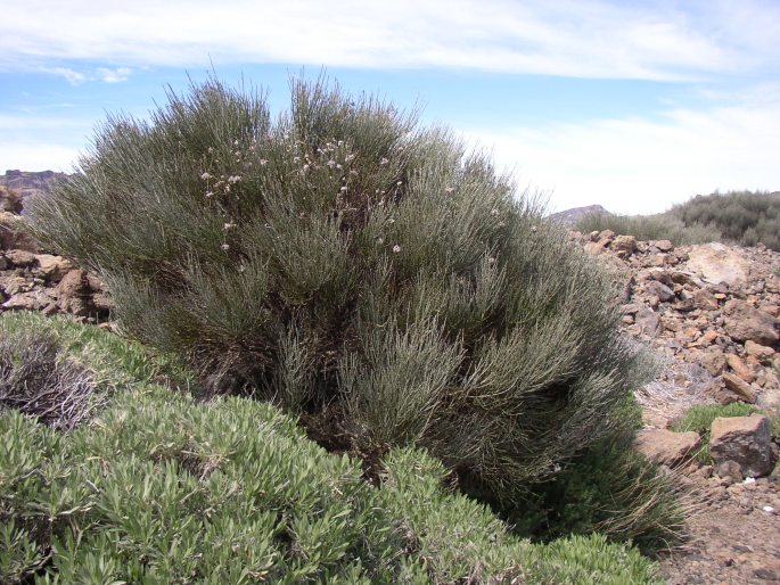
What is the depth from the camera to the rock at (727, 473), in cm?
580.9
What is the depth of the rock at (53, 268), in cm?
561.7
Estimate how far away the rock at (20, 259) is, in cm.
571.5
